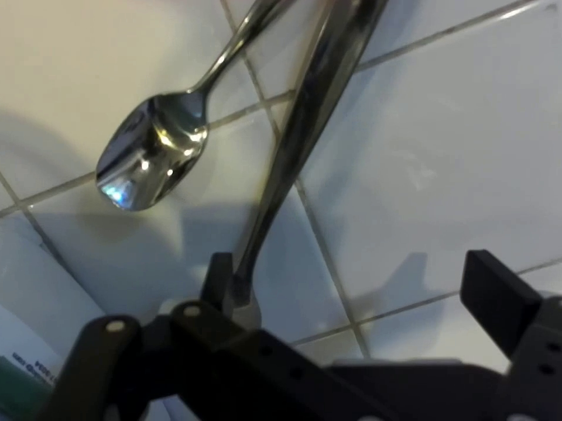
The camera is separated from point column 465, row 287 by 16.2 centimeters.
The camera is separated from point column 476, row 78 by 16.3 centimeters.
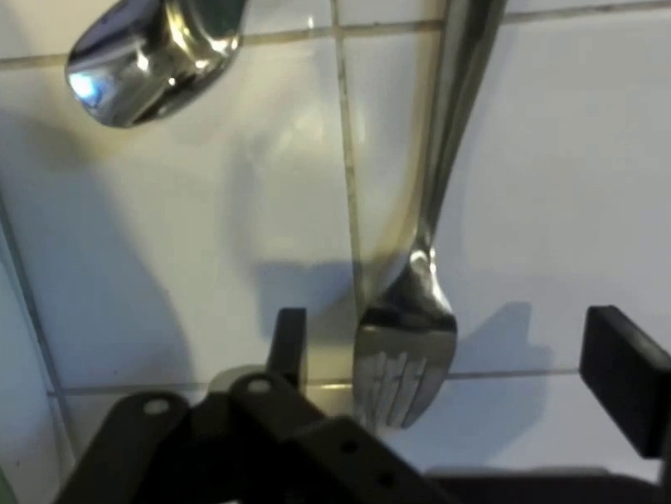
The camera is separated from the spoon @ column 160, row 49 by 15.8 centimeters.
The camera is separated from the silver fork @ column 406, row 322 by 19.1 centimeters.
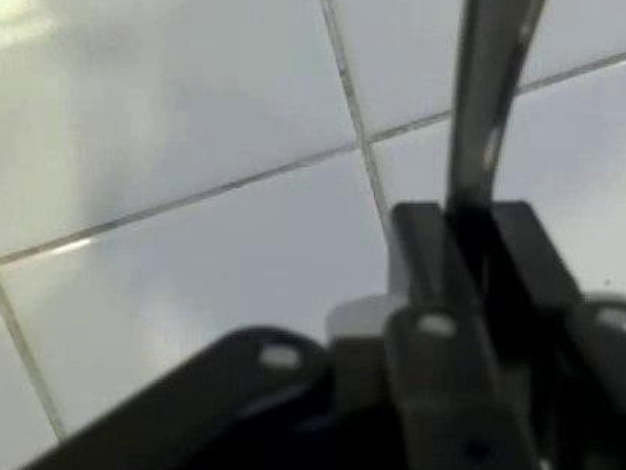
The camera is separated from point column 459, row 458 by 9.9 centimeters.
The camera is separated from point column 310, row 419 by 12.0 centimeters.
